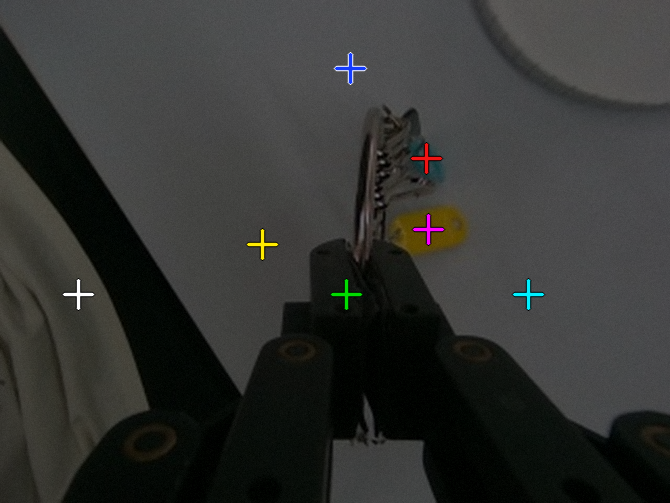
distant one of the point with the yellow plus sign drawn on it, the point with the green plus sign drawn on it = the point with the yellow plus sign drawn on it
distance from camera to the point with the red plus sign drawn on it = 241 mm
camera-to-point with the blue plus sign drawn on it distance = 244 mm
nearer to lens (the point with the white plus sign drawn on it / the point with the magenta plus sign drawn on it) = the point with the magenta plus sign drawn on it
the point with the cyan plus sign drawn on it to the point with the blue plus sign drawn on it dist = 154 mm
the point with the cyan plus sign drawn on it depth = 246 mm
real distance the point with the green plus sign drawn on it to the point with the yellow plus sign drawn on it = 185 mm
